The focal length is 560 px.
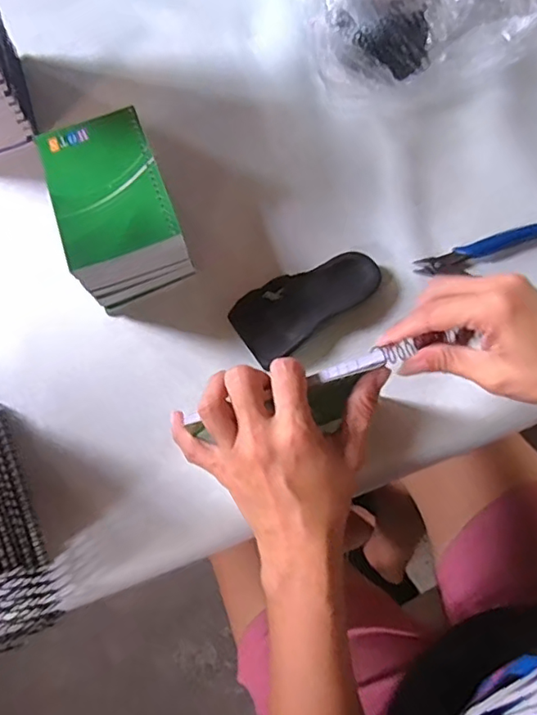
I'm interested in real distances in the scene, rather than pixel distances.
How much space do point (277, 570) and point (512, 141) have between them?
41.0 cm

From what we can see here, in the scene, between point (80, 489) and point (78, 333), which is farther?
point (78, 333)

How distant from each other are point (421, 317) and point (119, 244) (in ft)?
0.68

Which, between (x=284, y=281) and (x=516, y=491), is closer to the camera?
(x=284, y=281)

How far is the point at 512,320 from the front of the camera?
308mm

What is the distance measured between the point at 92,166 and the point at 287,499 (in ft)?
0.90

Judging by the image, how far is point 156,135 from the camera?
0.51 m

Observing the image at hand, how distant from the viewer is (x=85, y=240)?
1.248ft

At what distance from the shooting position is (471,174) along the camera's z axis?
1.583ft

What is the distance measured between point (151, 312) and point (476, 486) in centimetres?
35.4

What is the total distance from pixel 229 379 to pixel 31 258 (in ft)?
0.84

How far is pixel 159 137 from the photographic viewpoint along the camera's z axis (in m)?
0.51

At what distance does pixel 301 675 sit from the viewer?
0.32m

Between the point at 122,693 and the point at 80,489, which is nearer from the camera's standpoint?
the point at 80,489

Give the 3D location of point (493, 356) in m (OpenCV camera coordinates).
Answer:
(0.130, -0.002, 0.326)

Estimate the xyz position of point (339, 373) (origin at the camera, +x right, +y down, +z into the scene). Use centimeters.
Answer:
(4.4, 0.9, 34.6)

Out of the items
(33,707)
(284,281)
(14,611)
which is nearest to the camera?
(14,611)

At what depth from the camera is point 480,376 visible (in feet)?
1.09

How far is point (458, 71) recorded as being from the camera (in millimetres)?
496

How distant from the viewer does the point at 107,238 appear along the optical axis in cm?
38.2

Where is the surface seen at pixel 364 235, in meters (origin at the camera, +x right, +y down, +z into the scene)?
(0.081, -0.104, 0.462)

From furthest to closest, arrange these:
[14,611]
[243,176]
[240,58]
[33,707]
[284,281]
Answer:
[33,707] → [240,58] → [243,176] → [284,281] → [14,611]

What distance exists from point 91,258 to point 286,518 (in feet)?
0.69
